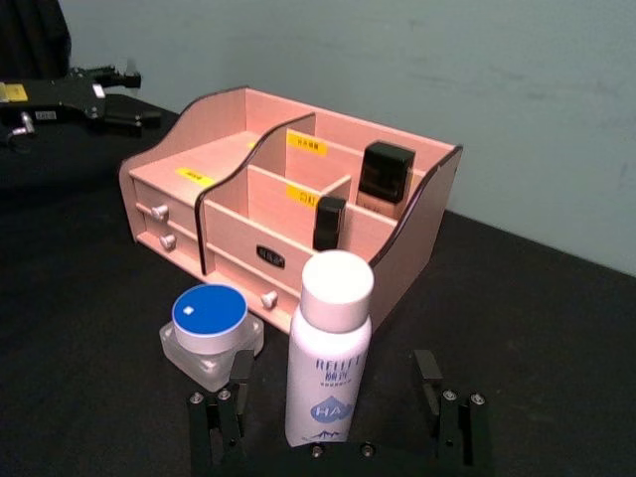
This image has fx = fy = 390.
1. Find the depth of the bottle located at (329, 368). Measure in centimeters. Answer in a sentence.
The bottle located at (329, 368) sits about 19.5 centimeters away.
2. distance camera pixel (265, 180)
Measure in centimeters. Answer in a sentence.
Its depth is about 36.6 centimeters.
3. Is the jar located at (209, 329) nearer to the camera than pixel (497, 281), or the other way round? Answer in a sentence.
It's the jar located at (209, 329).
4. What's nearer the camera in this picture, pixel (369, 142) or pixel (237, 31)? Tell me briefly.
Looks like pixel (369, 142).
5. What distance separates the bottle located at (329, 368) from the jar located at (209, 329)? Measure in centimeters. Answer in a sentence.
That's roughly 11.0 centimeters.
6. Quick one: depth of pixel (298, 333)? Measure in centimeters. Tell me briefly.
Roughly 19.6 centimeters.
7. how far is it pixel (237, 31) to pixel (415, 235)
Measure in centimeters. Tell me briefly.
About 49.4 centimeters.
